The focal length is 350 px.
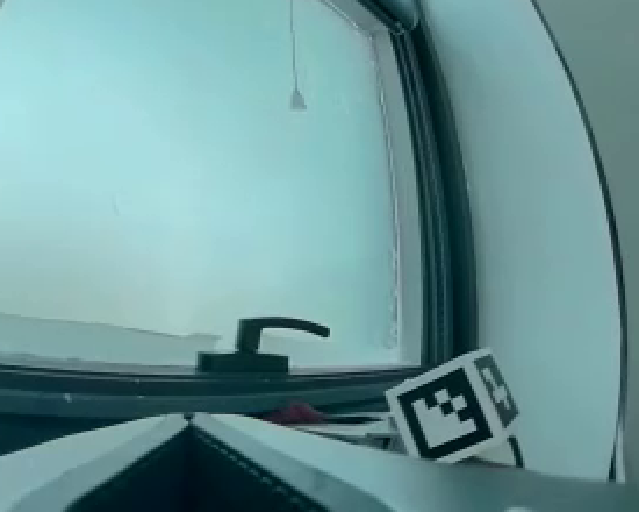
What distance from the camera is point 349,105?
0.668m

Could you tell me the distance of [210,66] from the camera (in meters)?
0.428

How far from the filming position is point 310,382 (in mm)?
403

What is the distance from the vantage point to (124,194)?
317 millimetres

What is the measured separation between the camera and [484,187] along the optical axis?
0.732 metres

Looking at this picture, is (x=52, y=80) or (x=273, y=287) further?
(x=273, y=287)

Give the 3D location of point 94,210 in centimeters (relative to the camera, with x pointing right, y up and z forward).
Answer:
(-21.4, 4.6, 29.0)

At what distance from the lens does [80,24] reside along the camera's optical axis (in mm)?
293

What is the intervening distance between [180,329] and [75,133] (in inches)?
9.33

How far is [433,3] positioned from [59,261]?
1.023m

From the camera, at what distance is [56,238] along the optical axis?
259 mm

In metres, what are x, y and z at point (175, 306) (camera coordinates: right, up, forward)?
(-0.148, -0.054, 0.346)

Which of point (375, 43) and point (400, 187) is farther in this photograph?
point (375, 43)

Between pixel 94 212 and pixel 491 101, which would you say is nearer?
pixel 94 212

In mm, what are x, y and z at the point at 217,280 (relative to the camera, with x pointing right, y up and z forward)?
(-114, -29, 391)

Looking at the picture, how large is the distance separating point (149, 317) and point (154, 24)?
37.6 cm

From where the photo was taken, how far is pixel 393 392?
0.263 meters

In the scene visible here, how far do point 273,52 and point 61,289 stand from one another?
48.6 centimetres

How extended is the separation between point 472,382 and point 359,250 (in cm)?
38.1

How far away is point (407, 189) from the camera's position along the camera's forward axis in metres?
0.725

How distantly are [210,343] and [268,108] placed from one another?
13.56 inches

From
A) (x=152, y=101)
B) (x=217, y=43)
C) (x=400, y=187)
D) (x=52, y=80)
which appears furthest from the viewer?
(x=400, y=187)

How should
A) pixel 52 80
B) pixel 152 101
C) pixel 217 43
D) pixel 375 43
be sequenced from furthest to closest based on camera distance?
pixel 375 43 > pixel 217 43 > pixel 152 101 > pixel 52 80
